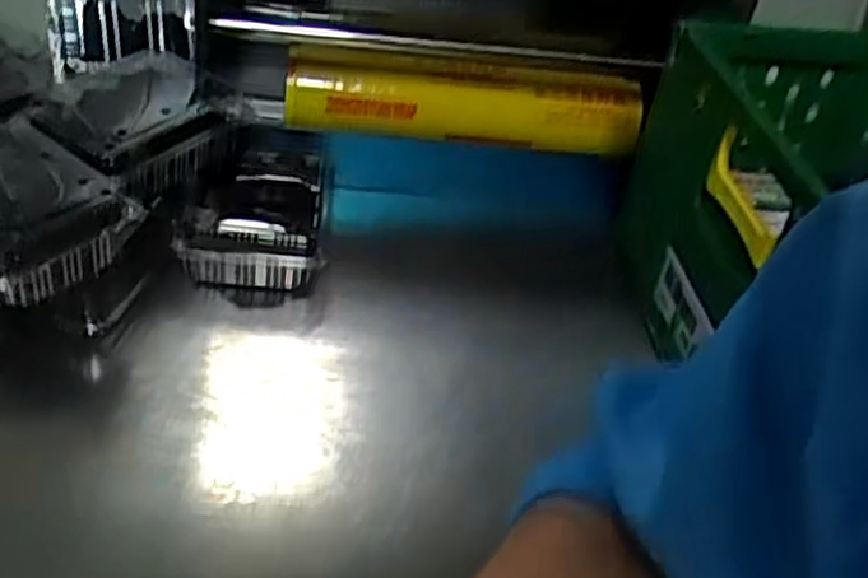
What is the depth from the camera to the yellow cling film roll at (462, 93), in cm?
94.9
